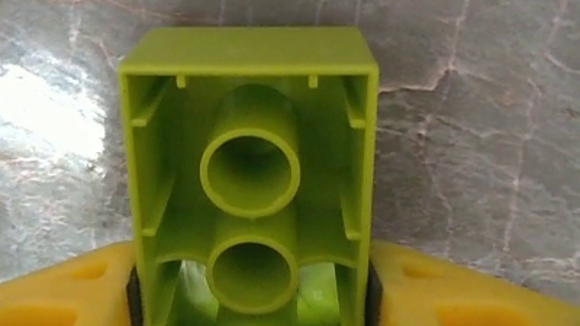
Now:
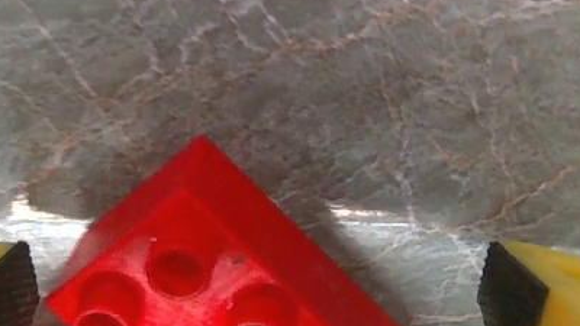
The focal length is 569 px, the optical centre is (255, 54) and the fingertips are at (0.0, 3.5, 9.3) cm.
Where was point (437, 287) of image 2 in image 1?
out of view
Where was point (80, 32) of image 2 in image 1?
[542, 202]
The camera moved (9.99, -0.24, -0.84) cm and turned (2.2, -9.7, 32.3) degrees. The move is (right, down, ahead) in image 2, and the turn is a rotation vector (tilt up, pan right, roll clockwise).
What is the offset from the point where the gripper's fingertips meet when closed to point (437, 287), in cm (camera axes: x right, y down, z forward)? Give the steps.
Same point in image 1: out of view, so can't triangulate
Estimated depth ~ 10.5 cm
Right of the camera = (x - centre x) * depth / focal length = (437 - 255) * 10.5 / 569 = 3.4 cm
Down from the camera = (y - centre y) * depth / focal length = (287 - 54) * 10.5 / 569 = 4.3 cm
Offset = (right, down, depth) - fingertips = (3.4, 4.3, 10.5) - (0.0, 3.5, 9.3) = (3.4, 0.8, 1.2) cm
Between the fingers? maybe
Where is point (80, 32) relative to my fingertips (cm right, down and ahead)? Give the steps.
Same point in image 1: (542, 202)
Lens distortion: small
With the camera's turn undone = (542, 202) rotated by (-2.2, 9.7, -32.3) degrees = (721, 16)
Shift in x = 721 - 80 = 641 px
Pixels from centre = 721 - 255 = 466 px
Depth = (focal length * move right - pixels from centre * move ahead) / shift = (569 * 9.99 - 466 * (-0.84)) / 641 = (5684.31 - (-391.44)) / 641 = 6075.75 / 641 = 9.5 cm
Right of the camera = (x - centre x) * depth / focal length = (80 - 255) * 9.5 / 569 = -2.9 cm
Down from the camera = (y - centre y) * depth / focal length = (32 - 54) * 9.5 / 569 = -0.4 cm
Offset = (right, down, depth) - fingertips = (-2.9, -0.4, 9.5) - (0.0, 3.5, 9.3) = (-2.9, -3.9, 0.2) cm
Between the fingers? no
